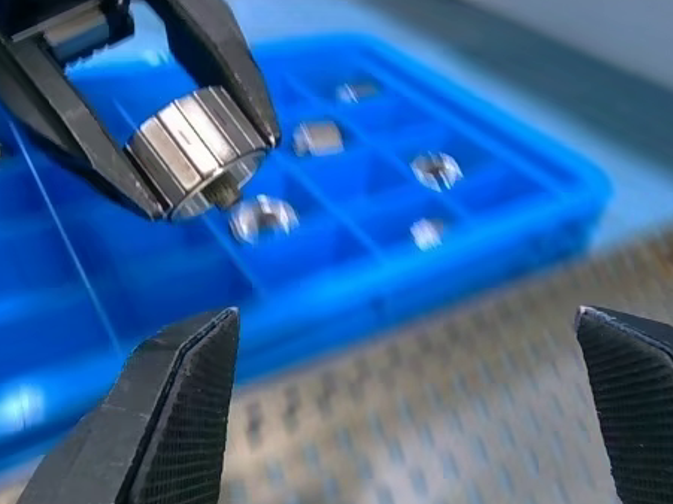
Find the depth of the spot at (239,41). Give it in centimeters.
16.3 centimeters.
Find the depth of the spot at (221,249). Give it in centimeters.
24.7 centimeters.
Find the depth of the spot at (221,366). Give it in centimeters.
9.3 centimeters.
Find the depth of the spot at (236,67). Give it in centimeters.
15.9 centimeters.
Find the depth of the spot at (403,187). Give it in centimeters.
31.1 centimeters.
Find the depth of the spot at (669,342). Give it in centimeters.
8.0 centimeters.
